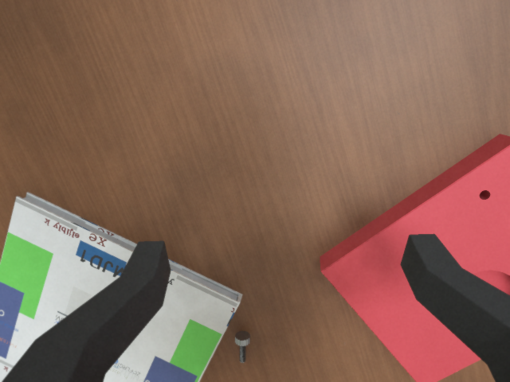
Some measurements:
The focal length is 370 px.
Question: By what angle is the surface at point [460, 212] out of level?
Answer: 0 degrees

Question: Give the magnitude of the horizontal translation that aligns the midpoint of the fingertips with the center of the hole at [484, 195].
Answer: 9.0 cm

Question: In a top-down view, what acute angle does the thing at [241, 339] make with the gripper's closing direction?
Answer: 88 degrees

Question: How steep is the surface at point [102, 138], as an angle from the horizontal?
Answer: 0 degrees

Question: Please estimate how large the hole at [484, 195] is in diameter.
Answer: 0.5 cm

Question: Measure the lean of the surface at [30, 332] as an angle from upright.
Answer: 90 degrees

